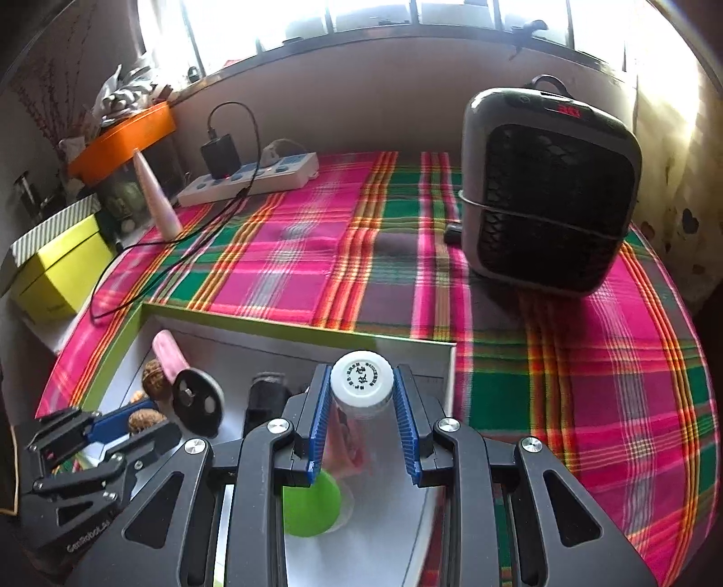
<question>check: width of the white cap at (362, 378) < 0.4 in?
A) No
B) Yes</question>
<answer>A</answer>
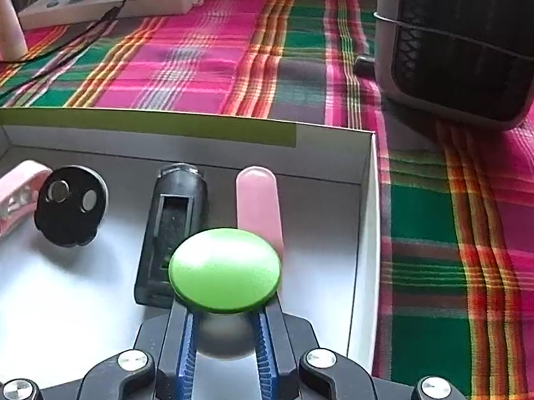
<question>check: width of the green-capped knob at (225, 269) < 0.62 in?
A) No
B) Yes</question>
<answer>A</answer>
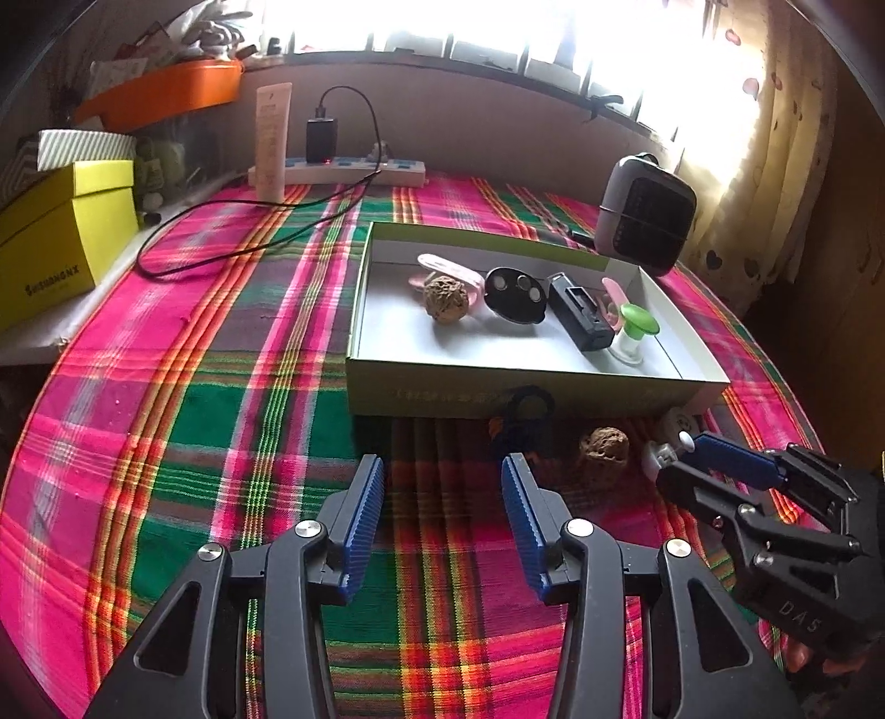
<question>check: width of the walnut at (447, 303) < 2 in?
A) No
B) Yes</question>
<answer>B</answer>
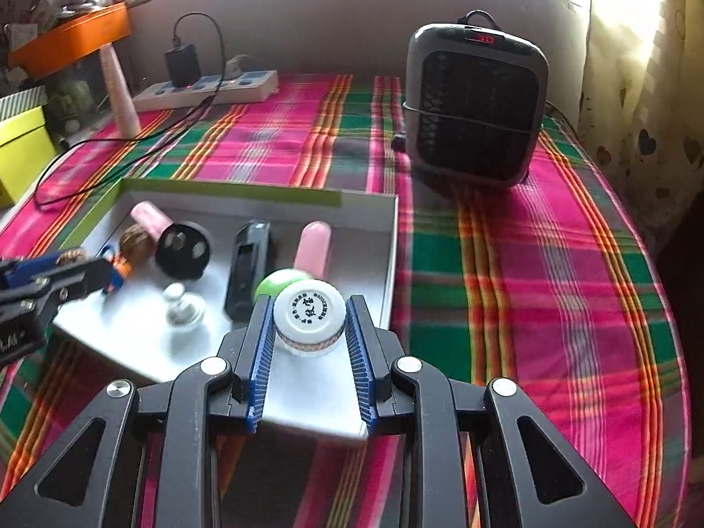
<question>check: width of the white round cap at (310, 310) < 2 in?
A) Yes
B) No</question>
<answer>A</answer>
